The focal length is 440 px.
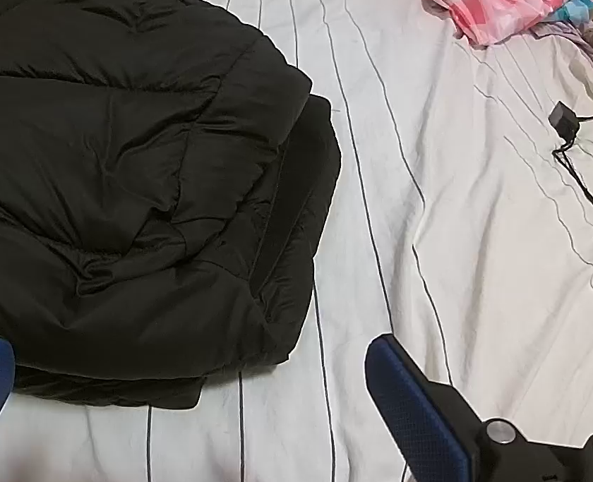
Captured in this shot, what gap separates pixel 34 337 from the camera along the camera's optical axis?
154mm

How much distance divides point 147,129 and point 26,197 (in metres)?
0.076

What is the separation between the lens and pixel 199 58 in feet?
0.805

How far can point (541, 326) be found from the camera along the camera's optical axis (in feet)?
1.036

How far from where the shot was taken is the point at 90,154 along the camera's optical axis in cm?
20.1

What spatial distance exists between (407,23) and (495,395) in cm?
61.9

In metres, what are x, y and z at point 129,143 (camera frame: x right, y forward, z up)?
(-0.087, 0.214, 0.052)

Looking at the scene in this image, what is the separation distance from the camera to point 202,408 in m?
0.239

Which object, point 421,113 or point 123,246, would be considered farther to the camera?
point 421,113

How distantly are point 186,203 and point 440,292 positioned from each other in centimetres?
20.5

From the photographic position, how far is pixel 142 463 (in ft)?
0.698

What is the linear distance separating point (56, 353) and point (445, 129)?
0.452 metres

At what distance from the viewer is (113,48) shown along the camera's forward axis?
23.2cm

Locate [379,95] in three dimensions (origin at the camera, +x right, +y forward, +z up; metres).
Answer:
(0.107, 0.506, 0.173)

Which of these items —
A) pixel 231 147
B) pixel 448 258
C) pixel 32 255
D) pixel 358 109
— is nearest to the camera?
pixel 32 255

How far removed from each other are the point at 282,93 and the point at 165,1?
0.109 m

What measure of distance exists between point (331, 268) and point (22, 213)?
223mm

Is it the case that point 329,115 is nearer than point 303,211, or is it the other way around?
point 303,211

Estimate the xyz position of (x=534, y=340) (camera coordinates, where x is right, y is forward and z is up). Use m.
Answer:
(0.196, 0.305, -0.079)

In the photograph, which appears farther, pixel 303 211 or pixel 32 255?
pixel 303 211

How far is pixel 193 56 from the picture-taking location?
0.245 meters

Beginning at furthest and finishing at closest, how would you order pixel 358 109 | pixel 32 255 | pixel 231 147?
1. pixel 358 109
2. pixel 231 147
3. pixel 32 255

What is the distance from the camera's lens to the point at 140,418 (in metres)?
0.226
